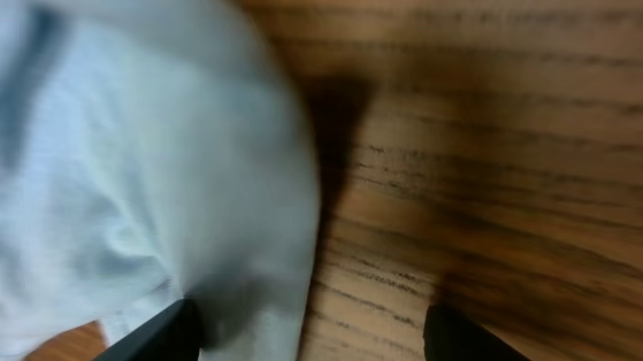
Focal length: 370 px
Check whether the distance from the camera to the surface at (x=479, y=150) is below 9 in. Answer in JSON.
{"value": true}
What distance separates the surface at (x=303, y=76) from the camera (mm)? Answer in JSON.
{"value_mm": 100}
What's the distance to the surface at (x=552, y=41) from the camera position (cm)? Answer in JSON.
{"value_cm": 8.3}
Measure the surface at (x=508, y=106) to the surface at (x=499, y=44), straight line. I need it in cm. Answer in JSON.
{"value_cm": 1.4}
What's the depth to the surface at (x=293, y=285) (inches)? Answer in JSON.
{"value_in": 4.3}
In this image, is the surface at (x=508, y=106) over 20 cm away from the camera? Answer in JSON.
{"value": false}
